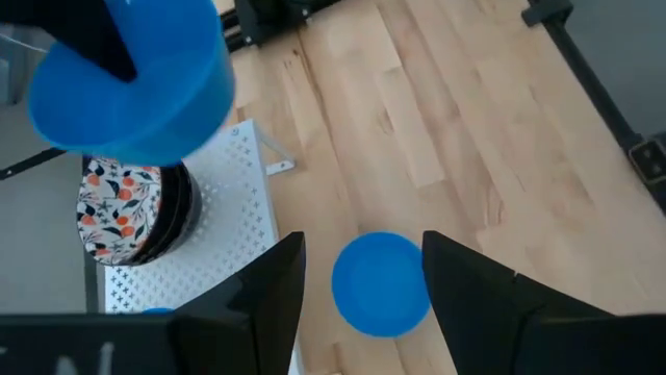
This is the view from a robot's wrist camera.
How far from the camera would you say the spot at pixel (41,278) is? 172.6cm.
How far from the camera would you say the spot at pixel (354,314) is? 41.2cm.
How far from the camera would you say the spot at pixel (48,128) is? 18.7cm.
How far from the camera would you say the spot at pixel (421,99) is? 49.0cm.
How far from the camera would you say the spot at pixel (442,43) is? 50.5cm.
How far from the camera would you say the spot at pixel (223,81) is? 19.8cm.
